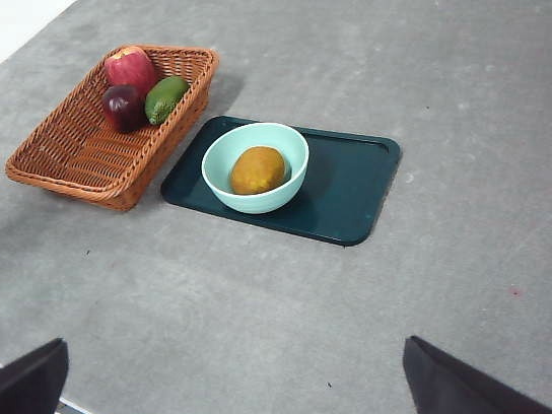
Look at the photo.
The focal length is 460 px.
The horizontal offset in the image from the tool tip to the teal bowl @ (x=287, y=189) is 2.2in right.
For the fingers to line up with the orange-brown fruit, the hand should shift 1.0in right.
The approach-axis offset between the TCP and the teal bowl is 14.3in.
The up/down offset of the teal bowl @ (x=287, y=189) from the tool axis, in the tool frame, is 2.0in down.
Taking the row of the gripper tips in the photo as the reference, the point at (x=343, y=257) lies above it.
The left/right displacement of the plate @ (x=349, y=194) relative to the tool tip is 5.1in right.
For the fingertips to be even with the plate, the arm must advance 15.8in.
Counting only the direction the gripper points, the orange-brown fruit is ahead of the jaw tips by 15.8in.
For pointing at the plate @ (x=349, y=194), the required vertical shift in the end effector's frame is down.
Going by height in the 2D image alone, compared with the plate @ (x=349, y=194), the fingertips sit lower.
